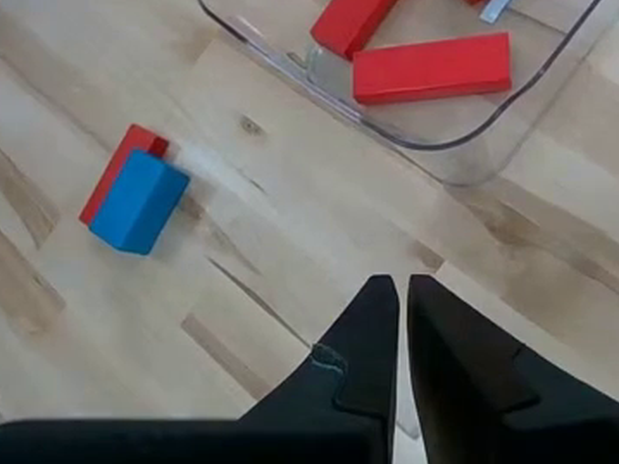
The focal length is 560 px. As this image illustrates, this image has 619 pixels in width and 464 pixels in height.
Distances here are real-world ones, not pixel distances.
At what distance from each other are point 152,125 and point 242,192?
90 mm

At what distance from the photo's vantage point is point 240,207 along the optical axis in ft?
1.186

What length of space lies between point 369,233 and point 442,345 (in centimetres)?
24.8

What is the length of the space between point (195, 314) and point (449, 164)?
181 millimetres

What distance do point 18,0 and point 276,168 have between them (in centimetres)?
29.2

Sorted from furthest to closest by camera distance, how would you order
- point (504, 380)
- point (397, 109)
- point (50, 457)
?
1. point (397, 109)
2. point (504, 380)
3. point (50, 457)

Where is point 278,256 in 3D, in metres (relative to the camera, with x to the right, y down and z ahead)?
(-0.018, 0.014, 0.346)

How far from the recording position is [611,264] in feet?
0.899

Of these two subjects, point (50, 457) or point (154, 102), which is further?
point (154, 102)

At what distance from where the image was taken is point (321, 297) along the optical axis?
1.086ft

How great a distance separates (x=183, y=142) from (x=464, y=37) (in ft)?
0.644

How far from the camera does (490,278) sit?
0.971ft

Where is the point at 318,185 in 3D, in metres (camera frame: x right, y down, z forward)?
(0.006, -0.029, 0.344)

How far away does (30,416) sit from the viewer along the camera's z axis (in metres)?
0.395

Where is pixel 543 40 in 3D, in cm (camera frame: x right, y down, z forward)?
(13.4, -10.9, 30.5)

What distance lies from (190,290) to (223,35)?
176 millimetres

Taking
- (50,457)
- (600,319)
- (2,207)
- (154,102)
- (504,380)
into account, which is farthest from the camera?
(2,207)

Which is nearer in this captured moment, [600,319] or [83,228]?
[600,319]

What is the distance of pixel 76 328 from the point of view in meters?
0.393

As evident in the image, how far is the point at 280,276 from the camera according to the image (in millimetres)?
343

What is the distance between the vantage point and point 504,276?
0.963ft

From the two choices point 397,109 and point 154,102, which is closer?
point 397,109

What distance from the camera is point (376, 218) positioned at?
0.326 m
